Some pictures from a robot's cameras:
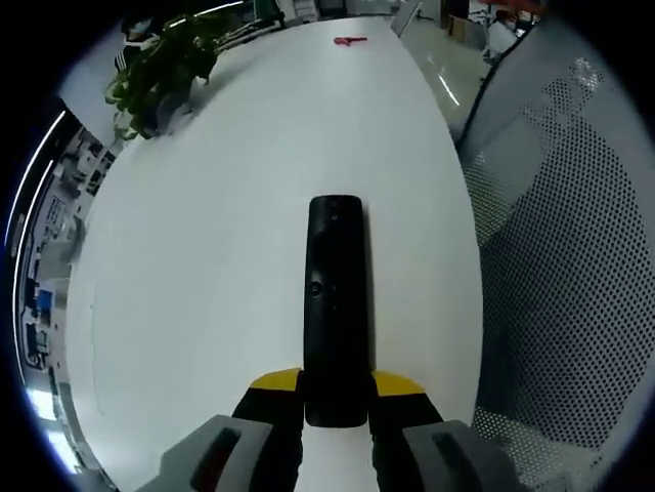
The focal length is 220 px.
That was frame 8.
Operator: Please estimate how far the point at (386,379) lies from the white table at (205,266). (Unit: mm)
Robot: The distance is about 169 mm.
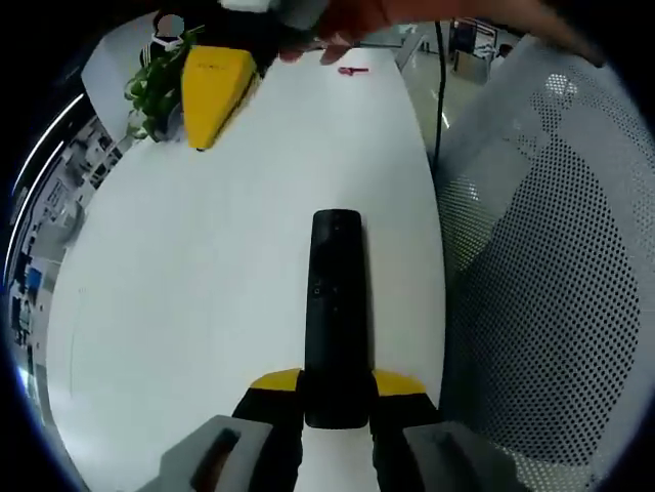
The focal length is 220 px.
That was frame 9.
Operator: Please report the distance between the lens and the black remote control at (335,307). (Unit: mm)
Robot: Looks like 119 mm.
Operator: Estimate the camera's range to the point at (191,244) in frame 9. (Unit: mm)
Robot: I'd estimate 190 mm.
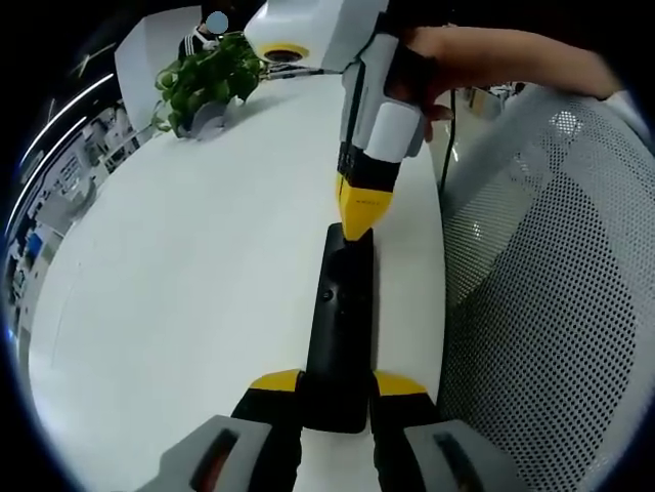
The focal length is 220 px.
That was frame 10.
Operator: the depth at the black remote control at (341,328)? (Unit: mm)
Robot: Maybe 118 mm.
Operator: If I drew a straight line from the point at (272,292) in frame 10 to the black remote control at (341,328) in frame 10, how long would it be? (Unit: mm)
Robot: Around 67 mm, point to point.
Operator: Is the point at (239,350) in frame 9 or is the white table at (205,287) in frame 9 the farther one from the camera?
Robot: The white table at (205,287) in frame 9 lies farther out.
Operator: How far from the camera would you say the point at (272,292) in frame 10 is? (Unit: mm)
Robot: 158 mm or so.
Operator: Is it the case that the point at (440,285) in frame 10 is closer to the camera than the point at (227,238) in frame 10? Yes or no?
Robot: Yes
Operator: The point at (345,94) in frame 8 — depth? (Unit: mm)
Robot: That's 219 mm.
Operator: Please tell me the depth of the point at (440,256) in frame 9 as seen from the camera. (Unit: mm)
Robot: Its depth is about 158 mm.
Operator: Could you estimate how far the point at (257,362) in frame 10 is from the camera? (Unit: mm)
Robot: The camera is 128 mm from the point at (257,362) in frame 10.
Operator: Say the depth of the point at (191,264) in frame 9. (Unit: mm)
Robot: Approximately 178 mm.
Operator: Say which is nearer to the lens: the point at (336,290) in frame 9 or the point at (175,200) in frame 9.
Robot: The point at (336,290) in frame 9, I think.
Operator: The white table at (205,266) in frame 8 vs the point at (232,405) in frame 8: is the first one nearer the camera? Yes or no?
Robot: No
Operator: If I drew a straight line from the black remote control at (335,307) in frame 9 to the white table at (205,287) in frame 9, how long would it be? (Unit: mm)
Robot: That's roughly 124 mm.
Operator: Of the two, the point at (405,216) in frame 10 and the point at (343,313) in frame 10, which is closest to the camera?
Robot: It looks like the point at (343,313) in frame 10 is nearer.
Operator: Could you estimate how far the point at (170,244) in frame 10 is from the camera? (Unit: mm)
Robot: Roughly 192 mm from the viewpoint.
